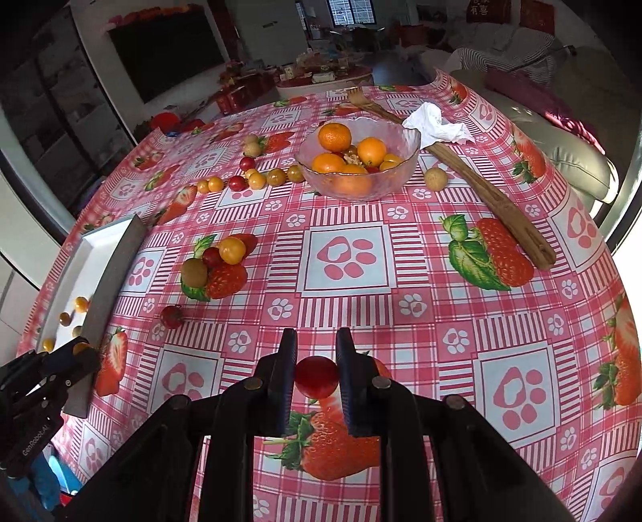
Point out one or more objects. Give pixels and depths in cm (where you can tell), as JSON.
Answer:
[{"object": "red tomato", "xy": [316, 378], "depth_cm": 10.1}, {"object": "glass bowl", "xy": [397, 171]}]

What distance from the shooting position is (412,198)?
0.726ft

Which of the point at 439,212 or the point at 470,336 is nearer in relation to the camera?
the point at 470,336

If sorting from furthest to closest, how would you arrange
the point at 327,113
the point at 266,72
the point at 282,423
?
the point at 266,72 > the point at 327,113 > the point at 282,423

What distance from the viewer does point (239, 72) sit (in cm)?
261.9

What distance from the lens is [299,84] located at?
4.274ft

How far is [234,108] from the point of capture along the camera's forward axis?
244.7 centimetres

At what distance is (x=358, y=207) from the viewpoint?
0.746 ft

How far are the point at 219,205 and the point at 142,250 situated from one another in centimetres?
13.0

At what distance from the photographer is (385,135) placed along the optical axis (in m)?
0.241

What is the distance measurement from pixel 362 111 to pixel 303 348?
41.2 centimetres

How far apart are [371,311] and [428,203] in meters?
0.126

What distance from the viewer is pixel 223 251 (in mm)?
211

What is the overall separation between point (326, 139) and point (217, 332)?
0.215 m

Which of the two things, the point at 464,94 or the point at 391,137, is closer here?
the point at 391,137

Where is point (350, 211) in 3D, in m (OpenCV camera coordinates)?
(0.034, -0.060, 0.227)

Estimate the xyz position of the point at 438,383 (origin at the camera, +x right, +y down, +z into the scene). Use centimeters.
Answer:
(7.7, 6.8, 13.0)

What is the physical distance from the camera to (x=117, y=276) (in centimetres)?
24.5
